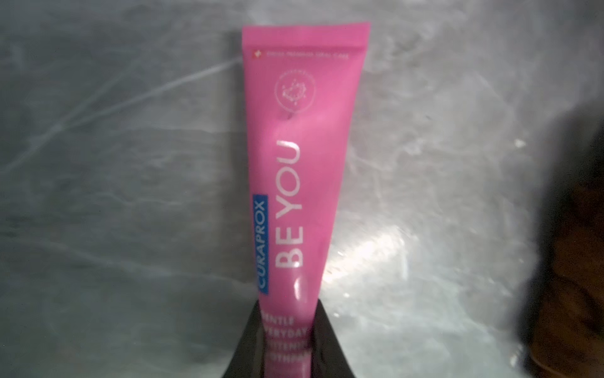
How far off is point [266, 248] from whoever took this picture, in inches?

3.1in

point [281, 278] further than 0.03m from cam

yes

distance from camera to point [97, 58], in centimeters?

8.6cm

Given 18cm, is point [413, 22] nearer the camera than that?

yes

